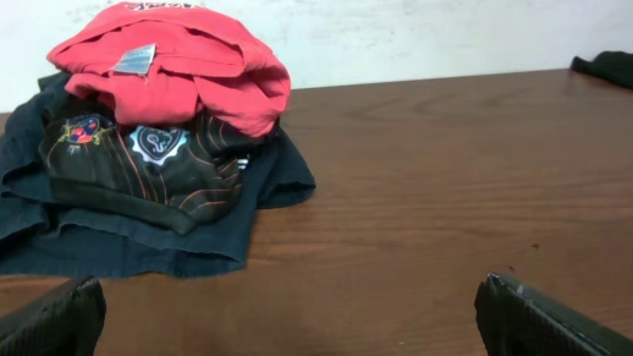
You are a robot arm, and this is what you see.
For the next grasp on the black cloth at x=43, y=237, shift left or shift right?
left
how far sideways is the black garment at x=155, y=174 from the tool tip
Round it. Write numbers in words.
left eleven centimetres
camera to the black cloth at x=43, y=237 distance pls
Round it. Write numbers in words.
thirty-two centimetres
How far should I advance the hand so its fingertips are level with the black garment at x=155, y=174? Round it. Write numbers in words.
twenty centimetres
